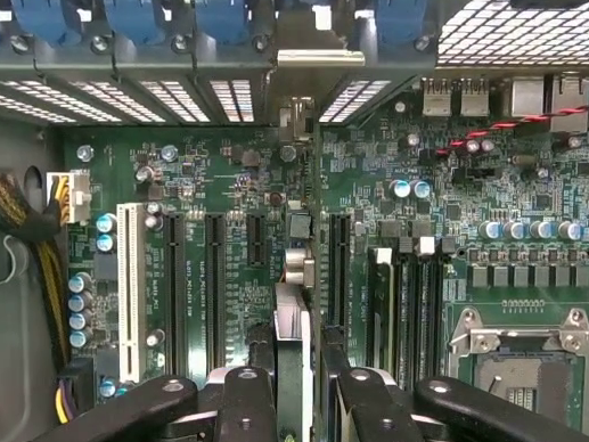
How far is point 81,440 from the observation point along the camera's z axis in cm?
7.9

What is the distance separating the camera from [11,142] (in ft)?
0.59

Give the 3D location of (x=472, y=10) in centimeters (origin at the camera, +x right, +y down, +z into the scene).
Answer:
(4.9, -5.9, 12.5)

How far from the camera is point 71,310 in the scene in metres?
0.22

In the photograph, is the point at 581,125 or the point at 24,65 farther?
the point at 581,125

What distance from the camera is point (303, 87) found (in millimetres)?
136

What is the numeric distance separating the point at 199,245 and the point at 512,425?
163mm

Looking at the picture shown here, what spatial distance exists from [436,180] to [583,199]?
0.08m

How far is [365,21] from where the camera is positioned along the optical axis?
0.11m

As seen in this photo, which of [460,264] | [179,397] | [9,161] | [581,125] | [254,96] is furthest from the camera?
[460,264]

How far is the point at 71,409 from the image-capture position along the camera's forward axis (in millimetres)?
193

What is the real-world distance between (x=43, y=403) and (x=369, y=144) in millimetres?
204

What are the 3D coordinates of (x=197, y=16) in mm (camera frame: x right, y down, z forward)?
(-22, -46, 99)

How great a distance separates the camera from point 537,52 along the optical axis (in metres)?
0.17

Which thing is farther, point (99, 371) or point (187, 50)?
point (99, 371)

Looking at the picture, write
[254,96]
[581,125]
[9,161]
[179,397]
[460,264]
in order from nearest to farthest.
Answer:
[179,397] → [254,96] → [9,161] → [581,125] → [460,264]

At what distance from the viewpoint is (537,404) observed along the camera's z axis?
0.781 ft

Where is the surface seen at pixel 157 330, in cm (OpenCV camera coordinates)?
(-6.8, 5.5, 22.2)

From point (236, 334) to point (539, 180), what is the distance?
17.1 cm

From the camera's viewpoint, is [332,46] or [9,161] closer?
[332,46]

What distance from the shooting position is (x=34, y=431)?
20.3cm

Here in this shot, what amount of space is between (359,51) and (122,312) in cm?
16.2
